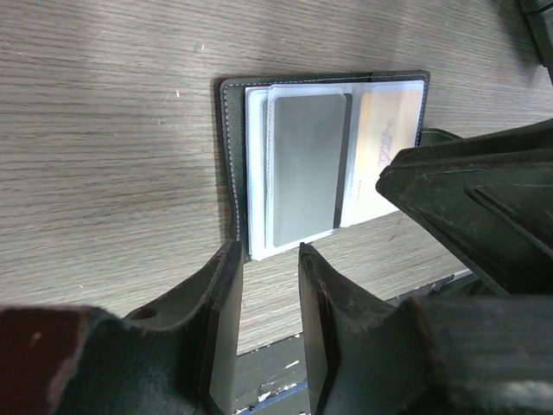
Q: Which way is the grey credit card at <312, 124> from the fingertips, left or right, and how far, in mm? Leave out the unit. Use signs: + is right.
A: 23
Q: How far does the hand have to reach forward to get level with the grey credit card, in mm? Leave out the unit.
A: 73
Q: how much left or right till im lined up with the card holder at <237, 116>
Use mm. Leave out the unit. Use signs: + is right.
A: -16
